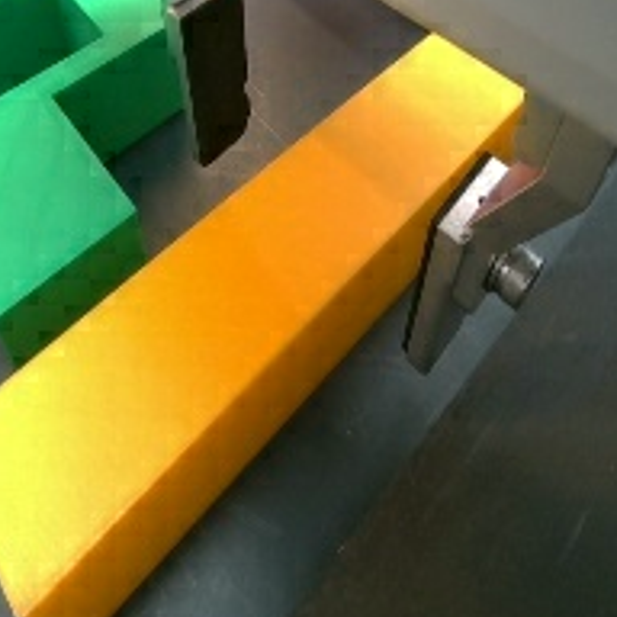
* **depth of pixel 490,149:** 16.6 centimetres
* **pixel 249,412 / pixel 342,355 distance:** 4.3 centimetres
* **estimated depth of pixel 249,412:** 12.2 centimetres
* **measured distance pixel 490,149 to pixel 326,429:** 8.6 centimetres
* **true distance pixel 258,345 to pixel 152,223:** 8.1 centimetres
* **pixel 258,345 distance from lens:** 11.9 centimetres
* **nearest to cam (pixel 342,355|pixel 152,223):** pixel 342,355
